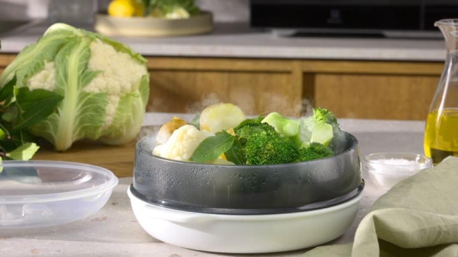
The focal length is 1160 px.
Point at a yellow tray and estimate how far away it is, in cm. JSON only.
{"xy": [154, 25], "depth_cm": 270.7}
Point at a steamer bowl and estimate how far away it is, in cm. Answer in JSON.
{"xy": [247, 183], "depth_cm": 115.7}
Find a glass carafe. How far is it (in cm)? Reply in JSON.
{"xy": [444, 101], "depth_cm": 145.0}
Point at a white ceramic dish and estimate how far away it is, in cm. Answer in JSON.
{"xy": [244, 227], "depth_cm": 116.3}
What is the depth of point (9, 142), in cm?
149.6
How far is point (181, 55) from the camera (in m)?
2.589
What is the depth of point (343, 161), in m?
1.207
